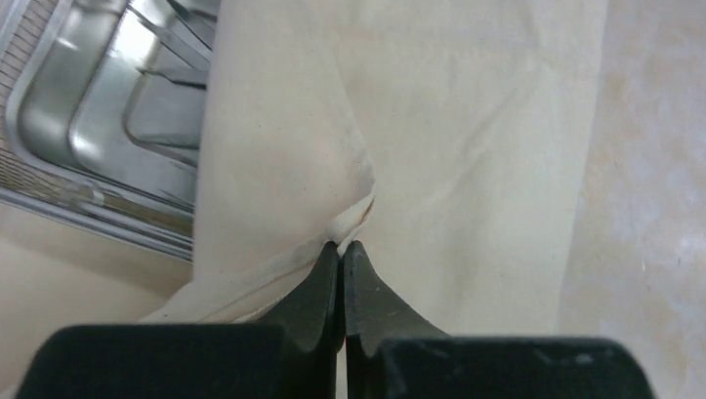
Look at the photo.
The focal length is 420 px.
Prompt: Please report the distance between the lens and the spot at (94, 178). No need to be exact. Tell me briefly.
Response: Measured from the camera, the spot at (94, 178) is 10 inches away.

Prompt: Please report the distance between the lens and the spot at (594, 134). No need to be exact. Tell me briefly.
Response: Measured from the camera, the spot at (594, 134) is 11 inches away.

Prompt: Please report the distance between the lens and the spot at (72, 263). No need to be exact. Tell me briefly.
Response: Measured from the camera, the spot at (72, 263) is 10 inches away.

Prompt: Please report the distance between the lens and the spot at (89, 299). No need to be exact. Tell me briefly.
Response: Measured from the camera, the spot at (89, 299) is 10 inches away.

